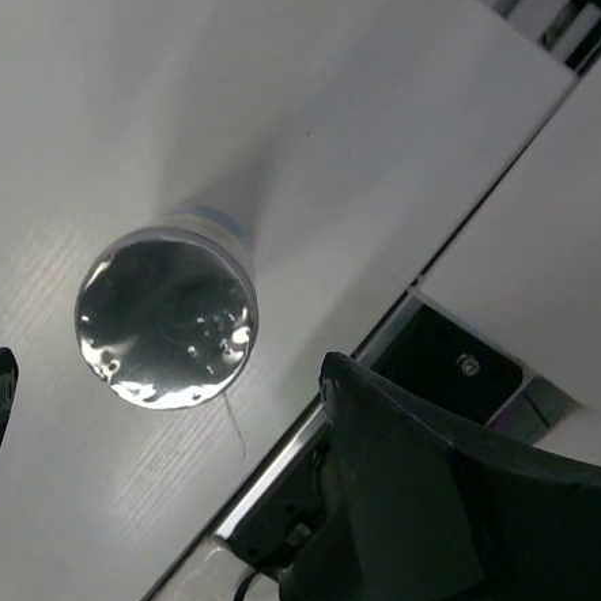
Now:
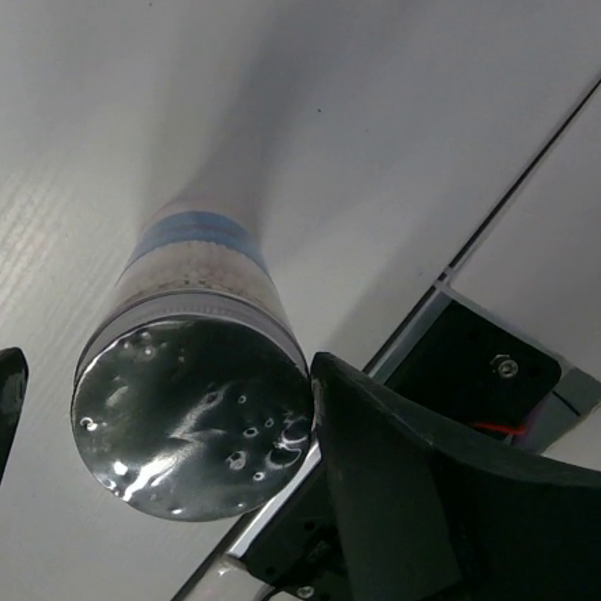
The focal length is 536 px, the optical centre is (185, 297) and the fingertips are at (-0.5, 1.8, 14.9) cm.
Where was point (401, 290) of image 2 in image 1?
[376, 294]
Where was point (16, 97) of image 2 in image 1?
[62, 112]
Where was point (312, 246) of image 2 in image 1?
[297, 252]
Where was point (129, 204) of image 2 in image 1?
[146, 204]
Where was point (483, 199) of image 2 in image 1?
[449, 215]
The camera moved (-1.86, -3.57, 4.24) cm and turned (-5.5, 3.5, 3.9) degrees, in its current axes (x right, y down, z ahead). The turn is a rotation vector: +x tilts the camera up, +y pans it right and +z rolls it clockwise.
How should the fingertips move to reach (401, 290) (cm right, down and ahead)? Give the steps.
In image 1: (376, 294)
Lens distortion: small
Corrected for the turn = (376, 294) rotated by (5.5, -3.5, -3.9) degrees = (339, 231)
Disparity in x = 339 − 401 = -62 px
Pixels from centre = 339 − 185 = 154 px
Depth = (focal length × move right − pixels from centre × move ahead) ÷ disparity = (536 × (-1.86) − 154 × 4.24) ÷ (-62) = (-996.96 − 652.96) ÷ (-62) = -1649.92 ÷ (-62) = 26.6 cm
Right of the camera = (x − centre x) × depth ÷ focal length = (401 − 185) × 26.6 ÷ 536 = 10.7 cm
Down from the camera = (y − centre y) × depth ÷ focal length = (290 − 297) × 26.6 ÷ 536 = -0.3 cm
From the fingertips = (right, down, depth) − fingertips = (10.7, -0.3, 26.6) − (-0.5, 1.8, 14.9) = (11.2, -2.1, 11.7) cm
Is that point where the fingertips would close? no
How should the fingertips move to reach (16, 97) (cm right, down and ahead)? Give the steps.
In image 1: (62, 112)
Lens distortion: small
Corrected for the turn = (62, 112) rotated by (5.5, -3.5, -3.9) degrees = (7, 59)
Disparity in y = 59 − 97 = -38 px
Pixels from centre = 59 − 297 = -238 px
Depth = (focal length × move down − pixels from centre × move ahead) ÷ disparity = (536 × (-3.57) − (-238) × 4.24) ÷ (-38) = (-1913.52 − (-1009.12)) ÷ (-38) = -904.4 ÷ (-38) = 23.8 cm
Right of the camera = (x − centre x) × depth ÷ focal length = (16 − 185) × 23.8 ÷ 536 = -7.5 cm
Down from the camera = (y − centre y) × depth ÷ focal length = (97 − 297) × 23.8 ÷ 536 = -8.9 cm
From the fingertips = (right, down, depth) − fingertips = (-7.5, -8.9, 23.8) − (-0.5, 1.8, 14.9) = (-7.0, -10.7, 8.9) cm
Is that point where the fingertips would close? no
